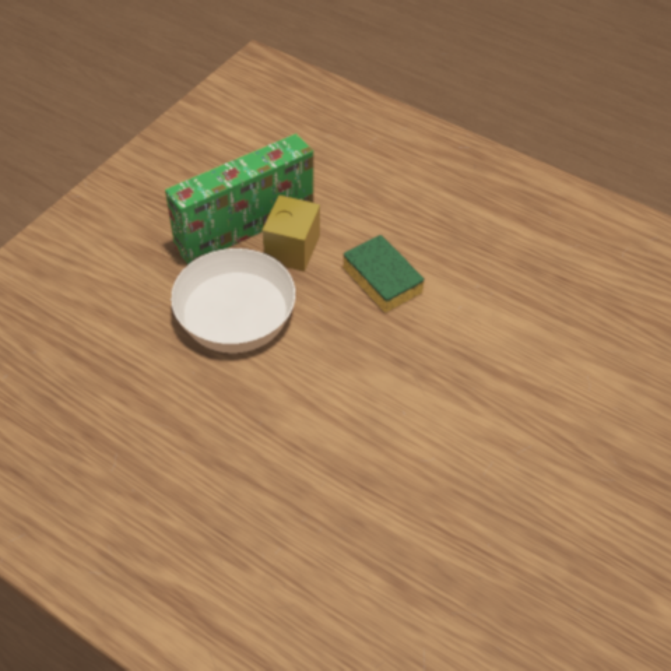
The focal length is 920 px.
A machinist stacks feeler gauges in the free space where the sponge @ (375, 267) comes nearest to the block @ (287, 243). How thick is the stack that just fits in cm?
4.3 cm

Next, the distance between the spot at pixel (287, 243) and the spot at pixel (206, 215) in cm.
10.3 cm

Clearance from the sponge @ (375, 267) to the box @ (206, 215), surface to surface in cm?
10.6 cm

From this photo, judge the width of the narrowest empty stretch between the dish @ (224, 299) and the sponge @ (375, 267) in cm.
7.7 cm

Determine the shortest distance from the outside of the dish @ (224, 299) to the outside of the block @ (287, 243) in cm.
1.4 cm

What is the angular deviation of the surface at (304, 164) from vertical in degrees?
1°

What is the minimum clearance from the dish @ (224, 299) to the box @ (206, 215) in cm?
2.2 cm

